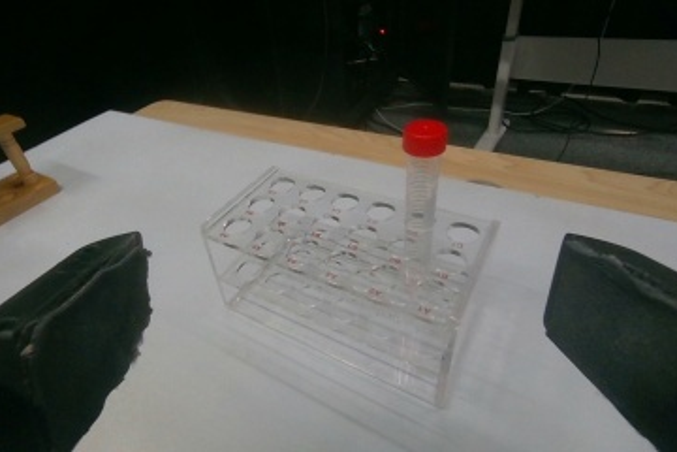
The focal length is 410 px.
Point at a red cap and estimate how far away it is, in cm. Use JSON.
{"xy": [425, 138], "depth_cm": 19.2}
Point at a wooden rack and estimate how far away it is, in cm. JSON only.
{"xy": [6, 196], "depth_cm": 42.7}
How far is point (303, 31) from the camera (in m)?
1.454
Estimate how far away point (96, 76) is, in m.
1.301
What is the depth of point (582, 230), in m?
0.309
